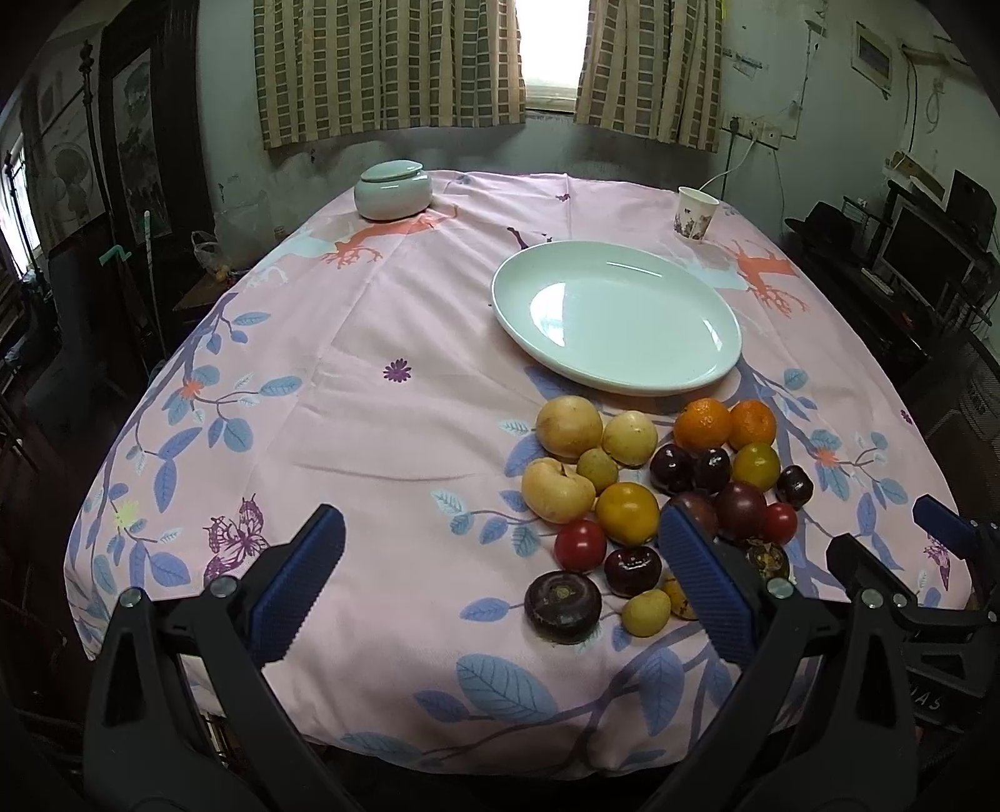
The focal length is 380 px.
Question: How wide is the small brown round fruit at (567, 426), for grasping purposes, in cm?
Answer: 4.4 cm

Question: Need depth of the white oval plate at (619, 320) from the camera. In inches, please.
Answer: 14.7 in

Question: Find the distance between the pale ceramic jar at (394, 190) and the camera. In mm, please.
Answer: 541 mm

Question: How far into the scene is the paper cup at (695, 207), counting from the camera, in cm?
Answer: 49.6 cm

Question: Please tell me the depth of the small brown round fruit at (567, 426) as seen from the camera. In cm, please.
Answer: 25.0 cm

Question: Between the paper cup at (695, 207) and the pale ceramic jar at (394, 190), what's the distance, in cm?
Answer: 48.4 cm

